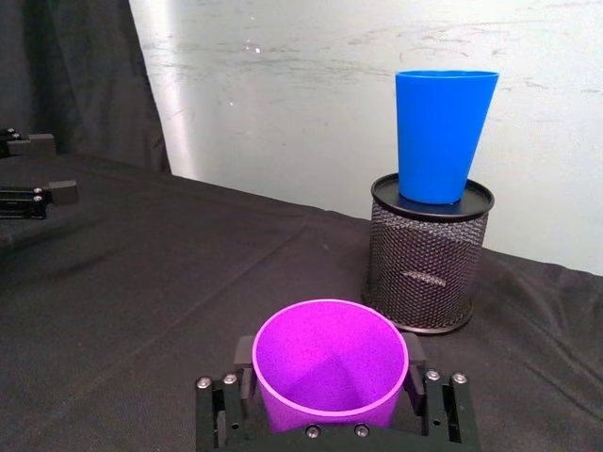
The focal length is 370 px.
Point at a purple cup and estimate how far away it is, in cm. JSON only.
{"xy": [332, 358], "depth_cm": 16.4}
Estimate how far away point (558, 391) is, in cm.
22.9
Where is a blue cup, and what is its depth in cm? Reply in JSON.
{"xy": [443, 105], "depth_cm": 21.8}
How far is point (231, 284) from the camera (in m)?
0.337
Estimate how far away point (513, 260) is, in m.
0.368
